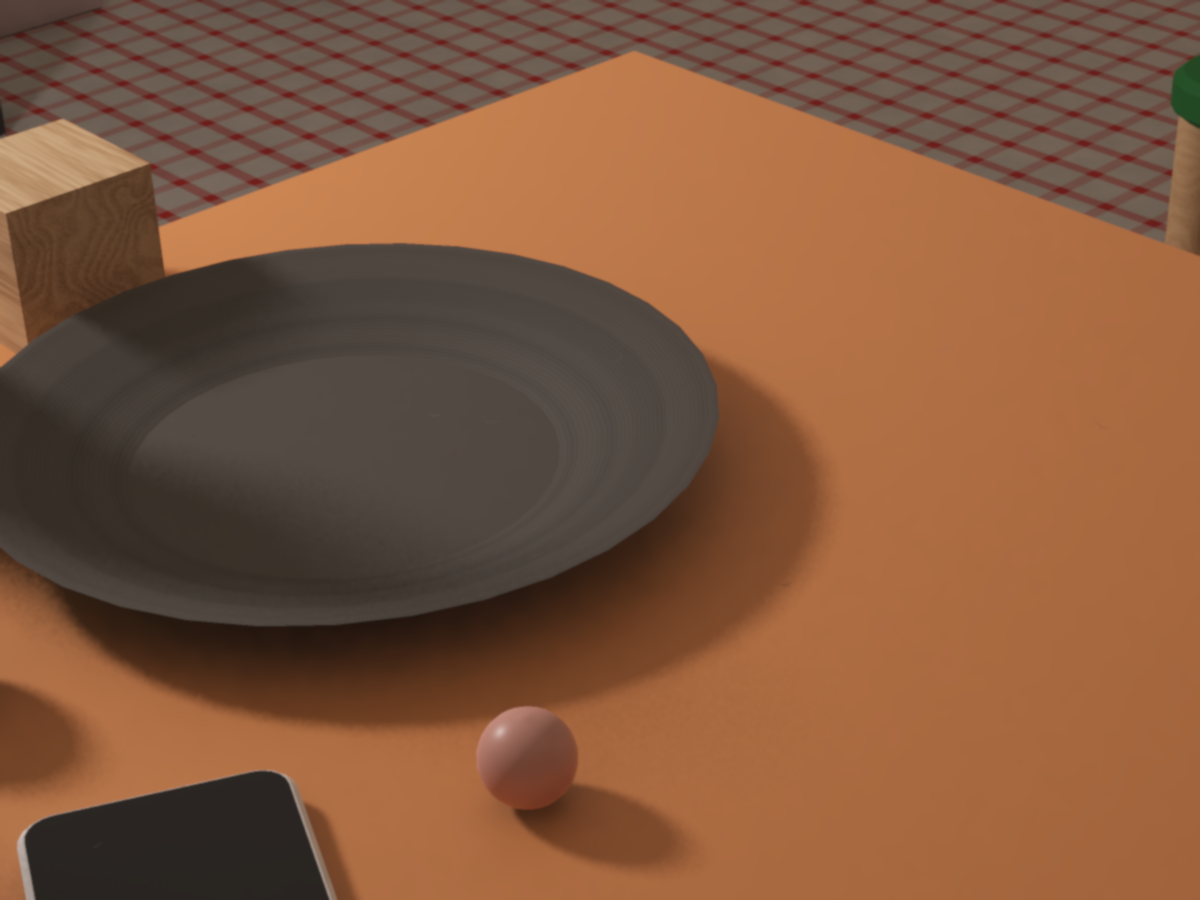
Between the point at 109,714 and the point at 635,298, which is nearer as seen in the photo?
the point at 109,714

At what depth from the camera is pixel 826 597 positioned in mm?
683

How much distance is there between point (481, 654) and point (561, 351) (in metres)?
0.160

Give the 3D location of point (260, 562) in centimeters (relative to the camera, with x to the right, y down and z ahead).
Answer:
(-10.1, 3.3, 69.9)

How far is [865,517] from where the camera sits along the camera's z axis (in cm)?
71.9

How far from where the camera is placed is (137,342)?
0.798 m

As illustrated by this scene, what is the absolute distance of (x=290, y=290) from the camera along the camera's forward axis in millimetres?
826

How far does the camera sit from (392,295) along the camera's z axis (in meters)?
0.826

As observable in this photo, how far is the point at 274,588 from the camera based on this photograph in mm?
679

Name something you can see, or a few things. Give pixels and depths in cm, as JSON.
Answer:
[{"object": "plate", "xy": [345, 434], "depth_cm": 76.2}, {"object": "ball", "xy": [527, 757], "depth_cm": 58.8}]

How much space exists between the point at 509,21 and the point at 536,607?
2.327 metres

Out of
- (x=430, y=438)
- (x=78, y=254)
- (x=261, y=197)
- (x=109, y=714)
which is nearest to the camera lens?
(x=109, y=714)

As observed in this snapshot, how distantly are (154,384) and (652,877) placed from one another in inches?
11.46

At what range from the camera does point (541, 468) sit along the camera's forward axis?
74.1 cm

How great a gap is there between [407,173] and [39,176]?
17.9cm

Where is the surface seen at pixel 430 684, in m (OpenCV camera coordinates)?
(-0.047, 0.065, 0.651)

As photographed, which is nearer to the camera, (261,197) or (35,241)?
(35,241)

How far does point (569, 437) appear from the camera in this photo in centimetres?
75.5
